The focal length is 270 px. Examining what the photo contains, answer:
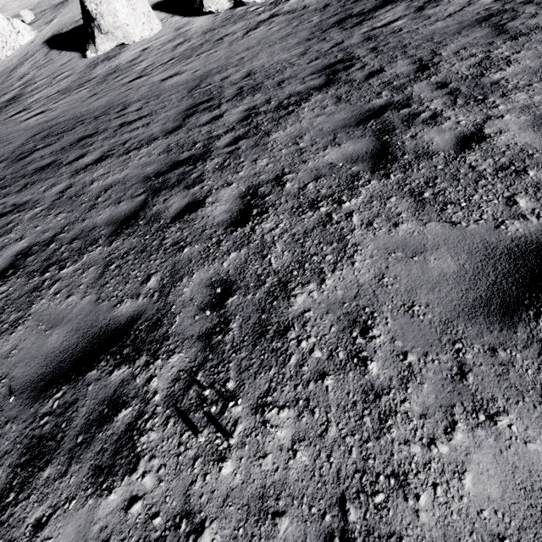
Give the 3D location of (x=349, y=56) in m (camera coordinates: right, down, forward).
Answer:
(2.34, -6.42, 8.10)

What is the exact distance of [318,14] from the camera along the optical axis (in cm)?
1347

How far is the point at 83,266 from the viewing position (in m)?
3.93

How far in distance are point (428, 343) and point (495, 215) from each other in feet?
5.49

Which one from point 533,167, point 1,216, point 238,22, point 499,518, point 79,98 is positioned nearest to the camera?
point 499,518

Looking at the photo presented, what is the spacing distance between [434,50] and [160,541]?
9.85 m

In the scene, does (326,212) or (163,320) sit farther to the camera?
(326,212)

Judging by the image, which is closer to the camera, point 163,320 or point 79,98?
point 163,320

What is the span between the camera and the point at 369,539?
1460mm

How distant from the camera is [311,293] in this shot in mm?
2602

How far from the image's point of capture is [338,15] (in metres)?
12.4

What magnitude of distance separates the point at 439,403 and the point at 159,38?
25.1 metres

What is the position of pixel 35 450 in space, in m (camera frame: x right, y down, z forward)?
(-1.94, 1.49, 2.24)

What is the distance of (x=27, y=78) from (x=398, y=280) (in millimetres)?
32828

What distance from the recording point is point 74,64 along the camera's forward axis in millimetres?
20062

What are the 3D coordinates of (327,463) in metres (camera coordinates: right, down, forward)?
(0.36, 1.22, 1.71)

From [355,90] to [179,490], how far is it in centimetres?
747

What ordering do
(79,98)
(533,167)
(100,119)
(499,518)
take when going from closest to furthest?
(499,518)
(533,167)
(100,119)
(79,98)

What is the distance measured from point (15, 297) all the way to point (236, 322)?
351 cm

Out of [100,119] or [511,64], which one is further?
[100,119]

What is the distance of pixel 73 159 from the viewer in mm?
7715

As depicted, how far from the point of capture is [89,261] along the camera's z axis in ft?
13.1

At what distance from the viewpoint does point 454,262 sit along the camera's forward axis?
8.05 ft
